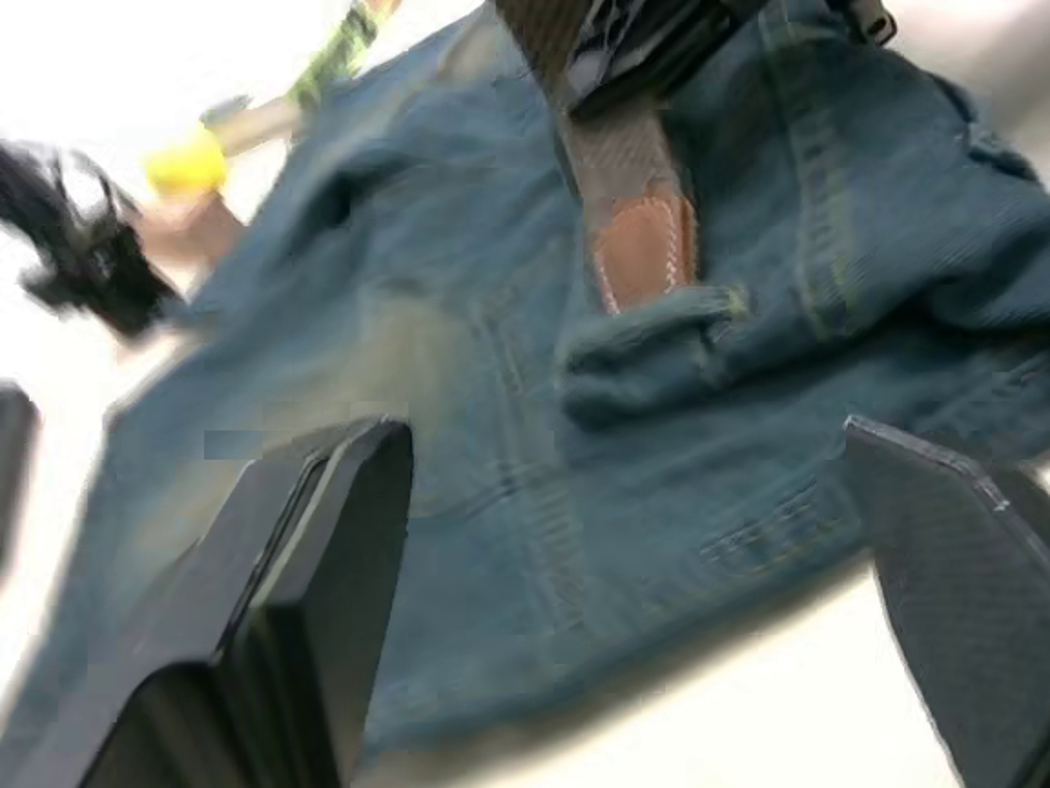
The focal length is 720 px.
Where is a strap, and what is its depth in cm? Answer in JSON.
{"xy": [638, 210], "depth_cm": 21.5}
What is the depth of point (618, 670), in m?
0.149
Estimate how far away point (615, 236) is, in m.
0.216
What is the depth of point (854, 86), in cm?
20.7
